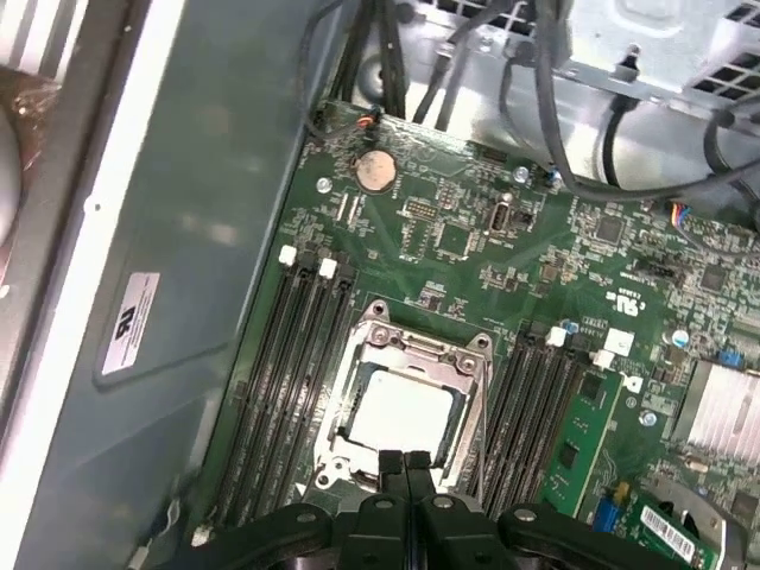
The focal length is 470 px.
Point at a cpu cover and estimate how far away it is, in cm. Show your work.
Position in the image: (418, 353)
Edge pixels: (333, 389), (475, 432)
Apparent size = sqrt((475 - 333)^2 + (432 - 389)^2) = 148 px
True size: about 7.6 cm
Distance from the camera = focal length * true size / apparent size = 470 * 7.6 / 148 = 24.1 cm
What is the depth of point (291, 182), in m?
0.245
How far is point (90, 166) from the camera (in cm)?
9.5
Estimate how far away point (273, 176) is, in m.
0.221
